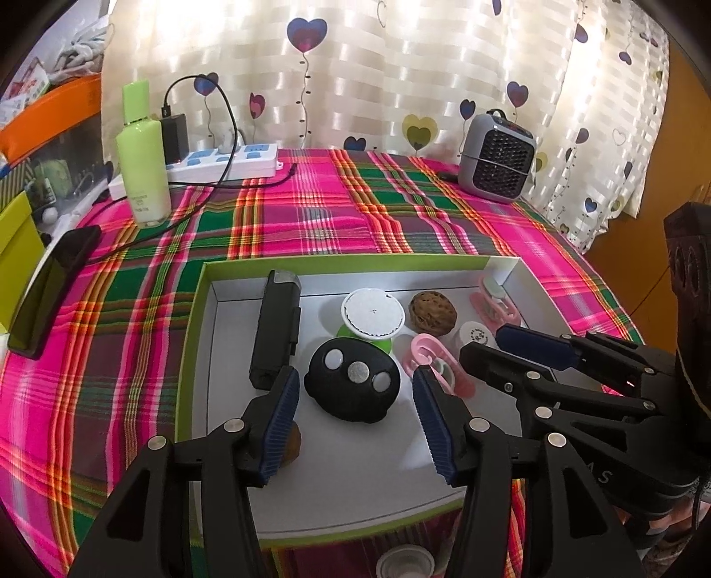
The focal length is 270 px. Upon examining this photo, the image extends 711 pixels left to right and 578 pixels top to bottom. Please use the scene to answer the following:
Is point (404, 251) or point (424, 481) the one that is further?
point (404, 251)

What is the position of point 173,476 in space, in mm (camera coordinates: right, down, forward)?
(-53, 50, 54)

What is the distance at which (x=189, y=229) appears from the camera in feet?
0.726

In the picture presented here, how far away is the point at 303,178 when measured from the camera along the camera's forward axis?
0.318 meters

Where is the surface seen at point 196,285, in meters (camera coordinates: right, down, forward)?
(-0.116, -0.012, 0.176)

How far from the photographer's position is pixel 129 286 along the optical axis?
16.5 cm

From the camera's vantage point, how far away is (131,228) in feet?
0.703

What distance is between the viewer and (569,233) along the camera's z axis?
0.695 m

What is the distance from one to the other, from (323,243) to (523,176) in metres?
0.337

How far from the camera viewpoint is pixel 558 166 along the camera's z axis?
19.87 inches

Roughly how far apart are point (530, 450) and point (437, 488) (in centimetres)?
7.0

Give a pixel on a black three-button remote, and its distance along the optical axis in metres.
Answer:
(353, 385), 0.126 metres

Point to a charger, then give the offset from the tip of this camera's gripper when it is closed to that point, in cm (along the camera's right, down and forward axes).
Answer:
(231, 160), offset (-15.3, -20.9, 15.0)

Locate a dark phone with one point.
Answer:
(51,289)

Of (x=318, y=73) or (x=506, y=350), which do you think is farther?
(x=318, y=73)

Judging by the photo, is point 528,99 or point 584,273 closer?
point 584,273

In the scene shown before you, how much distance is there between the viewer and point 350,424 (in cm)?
13.2

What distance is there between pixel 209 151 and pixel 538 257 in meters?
0.463

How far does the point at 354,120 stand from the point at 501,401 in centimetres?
46.8

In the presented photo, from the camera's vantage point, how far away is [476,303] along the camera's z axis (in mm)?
199

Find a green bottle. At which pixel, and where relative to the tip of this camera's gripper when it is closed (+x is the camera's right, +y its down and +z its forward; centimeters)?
(142, 156), offset (-19.3, -16.8, 3.5)
